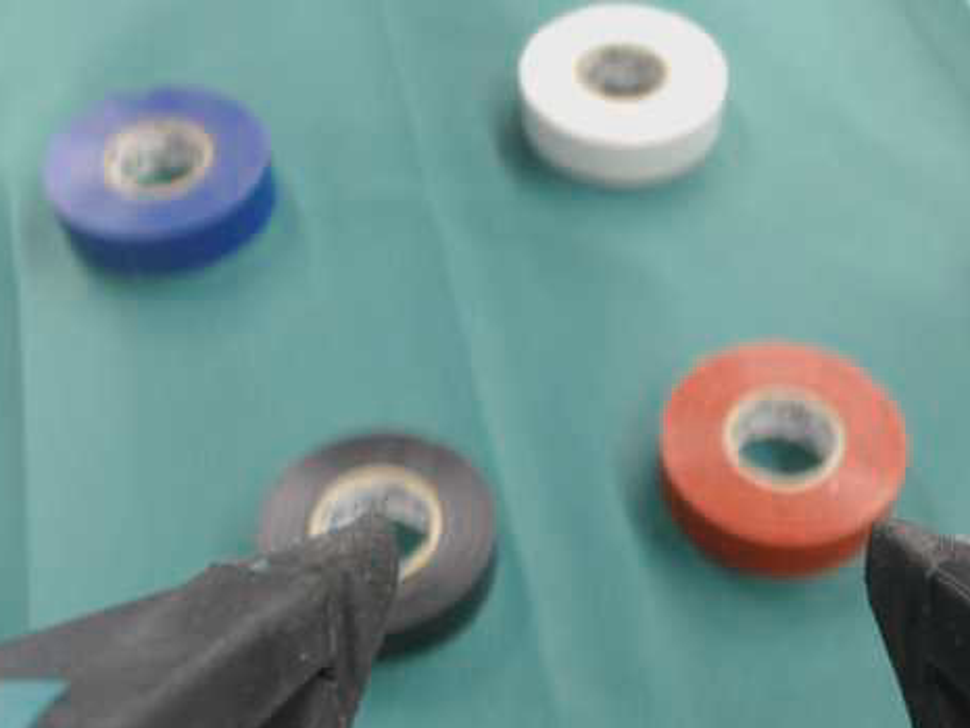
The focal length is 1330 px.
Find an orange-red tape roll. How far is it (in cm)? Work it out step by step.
Location: (760, 520)
Opposite edges: (662, 458), (906, 458)
Apparent span = 906 − 662 = 244 px
Actual span ≈ 7.3 cm
Distance = focal length × actual span ÷ apparent span = 1330 × 7.3 ÷ 244 = 39.8 cm
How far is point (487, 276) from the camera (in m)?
0.456
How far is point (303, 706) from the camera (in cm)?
14.0
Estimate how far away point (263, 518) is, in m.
0.376
